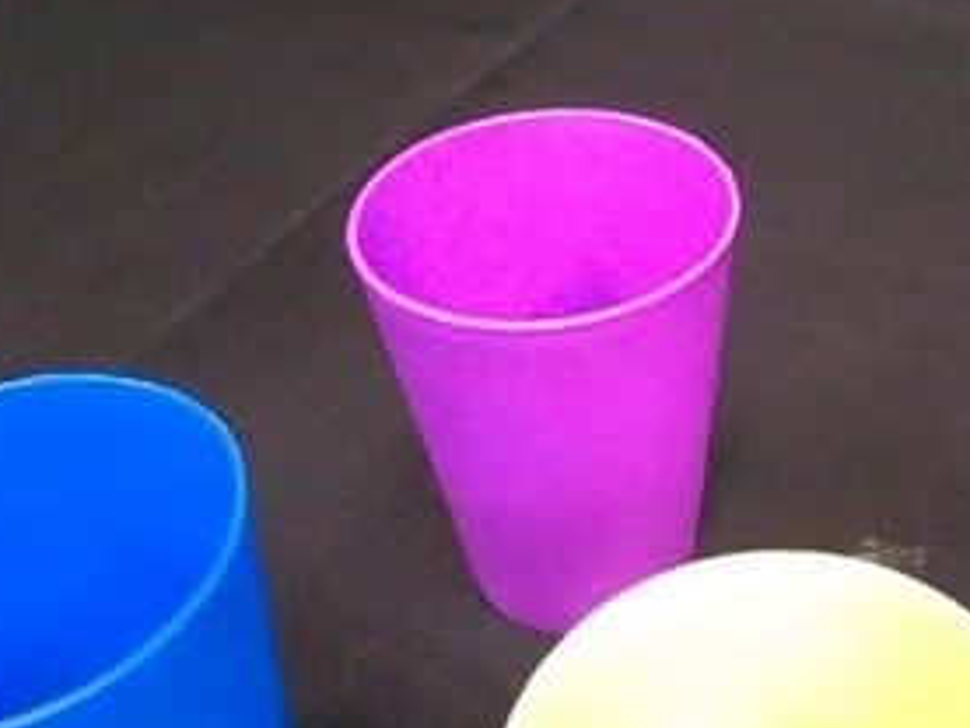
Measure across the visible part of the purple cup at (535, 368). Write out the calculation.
Real size ≈ 5.5 cm
Opposite edges: (415, 415), (725, 294)
Size in pixels = √((725 - 415)² + (415 - 294)²) = 333 px
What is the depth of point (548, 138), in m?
0.25
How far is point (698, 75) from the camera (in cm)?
42.4
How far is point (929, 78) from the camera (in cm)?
41.7
